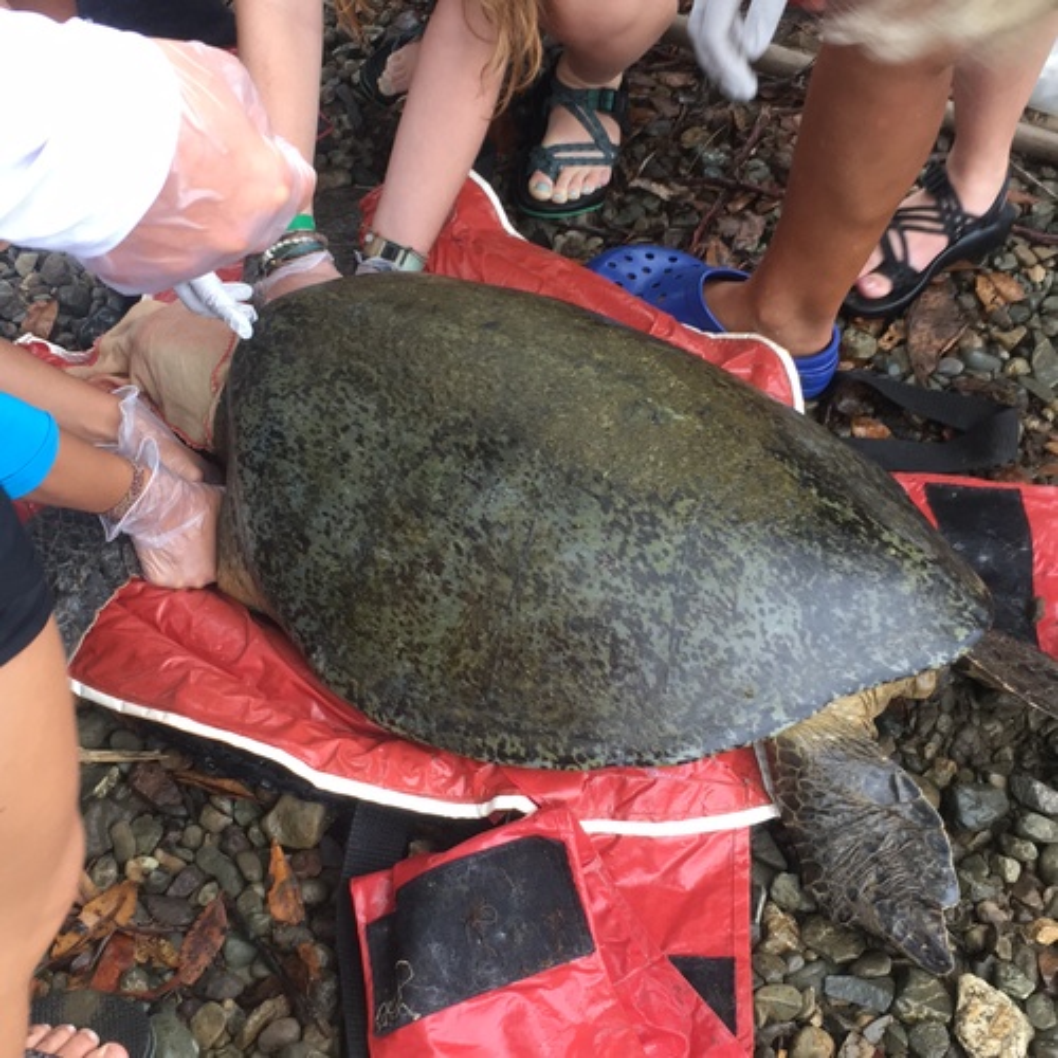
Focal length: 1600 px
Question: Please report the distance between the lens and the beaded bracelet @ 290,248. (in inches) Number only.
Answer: 68.7

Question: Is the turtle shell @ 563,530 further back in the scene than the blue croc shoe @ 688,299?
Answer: No.

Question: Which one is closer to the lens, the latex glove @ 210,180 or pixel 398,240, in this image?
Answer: latex glove @ 210,180

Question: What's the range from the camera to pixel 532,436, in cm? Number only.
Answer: 147.8

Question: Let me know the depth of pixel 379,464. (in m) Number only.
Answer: 1.524

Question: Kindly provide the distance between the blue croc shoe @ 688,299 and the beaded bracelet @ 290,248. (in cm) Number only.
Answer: 49.0

